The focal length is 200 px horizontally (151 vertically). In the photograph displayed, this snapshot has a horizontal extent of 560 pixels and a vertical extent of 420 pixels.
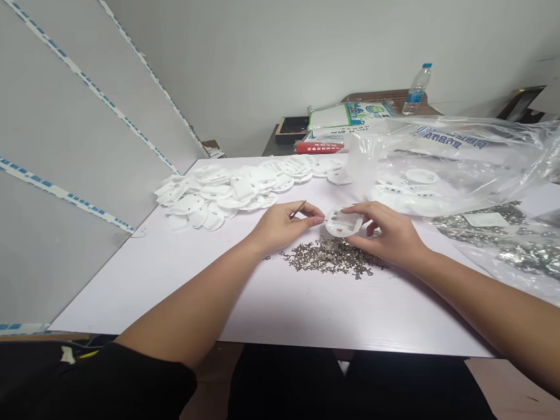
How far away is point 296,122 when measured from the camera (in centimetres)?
112.4

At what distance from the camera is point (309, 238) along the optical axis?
37.4 cm

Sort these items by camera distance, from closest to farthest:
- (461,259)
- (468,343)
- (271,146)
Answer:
1. (468,343)
2. (461,259)
3. (271,146)

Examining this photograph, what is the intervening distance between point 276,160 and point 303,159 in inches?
2.75

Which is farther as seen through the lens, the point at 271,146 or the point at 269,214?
the point at 271,146

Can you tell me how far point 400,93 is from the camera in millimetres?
1060

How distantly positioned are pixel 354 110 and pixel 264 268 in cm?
103.3

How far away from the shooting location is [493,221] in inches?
13.54

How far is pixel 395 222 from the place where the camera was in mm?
250

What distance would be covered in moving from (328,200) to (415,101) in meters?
0.874

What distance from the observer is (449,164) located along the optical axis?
17.16 inches

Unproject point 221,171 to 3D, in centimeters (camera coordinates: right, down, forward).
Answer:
(-12.7, -11.2, 46.7)

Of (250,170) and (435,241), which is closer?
(435,241)

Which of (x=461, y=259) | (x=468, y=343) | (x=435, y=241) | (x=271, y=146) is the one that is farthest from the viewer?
(x=271, y=146)

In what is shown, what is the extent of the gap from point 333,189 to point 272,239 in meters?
0.263

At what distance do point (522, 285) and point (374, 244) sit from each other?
224 millimetres

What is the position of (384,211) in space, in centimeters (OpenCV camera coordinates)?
(13.8, 0.3, 25.9)

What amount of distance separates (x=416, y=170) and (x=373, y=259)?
32.5 cm

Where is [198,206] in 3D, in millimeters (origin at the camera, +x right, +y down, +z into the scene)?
(-167, -7, 436)

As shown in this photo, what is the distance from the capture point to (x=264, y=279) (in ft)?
1.059

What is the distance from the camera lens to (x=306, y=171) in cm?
49.2

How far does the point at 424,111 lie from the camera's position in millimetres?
969

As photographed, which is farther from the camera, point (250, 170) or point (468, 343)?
point (250, 170)
